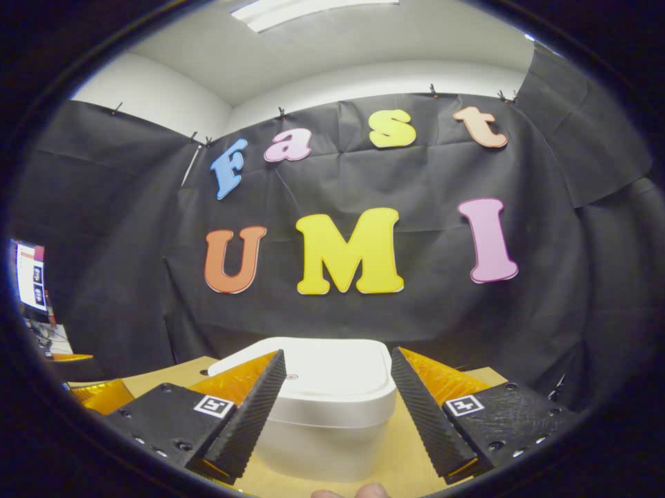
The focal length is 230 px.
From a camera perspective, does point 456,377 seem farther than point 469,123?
No

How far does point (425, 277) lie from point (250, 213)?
732 millimetres

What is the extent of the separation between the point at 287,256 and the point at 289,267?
46 mm

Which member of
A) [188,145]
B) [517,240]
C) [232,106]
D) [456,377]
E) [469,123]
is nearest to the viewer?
[456,377]

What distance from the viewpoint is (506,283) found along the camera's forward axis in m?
0.52

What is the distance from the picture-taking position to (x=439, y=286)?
605 millimetres

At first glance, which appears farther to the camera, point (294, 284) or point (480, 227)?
point (294, 284)

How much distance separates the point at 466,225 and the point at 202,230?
3.677ft

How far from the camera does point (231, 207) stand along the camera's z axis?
3.023 ft

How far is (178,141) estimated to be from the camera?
1.02 m

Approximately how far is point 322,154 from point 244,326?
84.9 cm

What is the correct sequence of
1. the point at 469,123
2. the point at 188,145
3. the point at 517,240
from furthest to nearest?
1. the point at 188,145
2. the point at 469,123
3. the point at 517,240

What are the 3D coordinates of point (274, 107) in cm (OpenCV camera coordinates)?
(-54.8, -149.5, 159.6)

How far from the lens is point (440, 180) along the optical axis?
0.67 meters

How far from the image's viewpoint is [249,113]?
5.560 ft

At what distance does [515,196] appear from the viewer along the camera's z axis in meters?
0.53

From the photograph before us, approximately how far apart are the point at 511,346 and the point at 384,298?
50.8 cm

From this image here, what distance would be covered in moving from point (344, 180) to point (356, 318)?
1.815 ft

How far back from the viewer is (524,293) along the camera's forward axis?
0.49m

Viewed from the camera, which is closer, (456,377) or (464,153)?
(456,377)

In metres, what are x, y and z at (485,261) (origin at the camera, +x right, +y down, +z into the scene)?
(0.465, 0.040, 0.553)

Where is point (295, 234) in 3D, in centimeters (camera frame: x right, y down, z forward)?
(-13.5, -5.9, 79.5)

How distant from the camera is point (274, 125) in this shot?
1009mm
